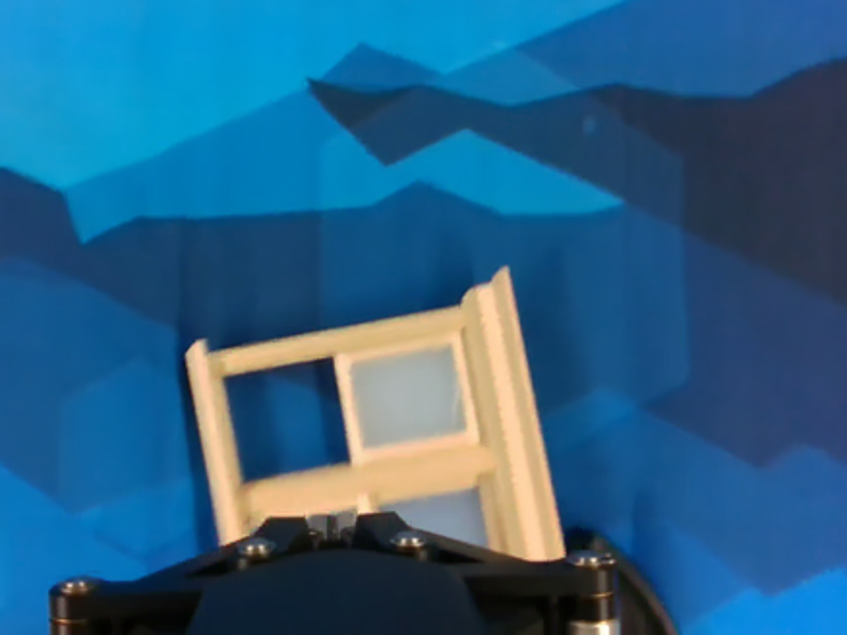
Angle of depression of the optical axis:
84°
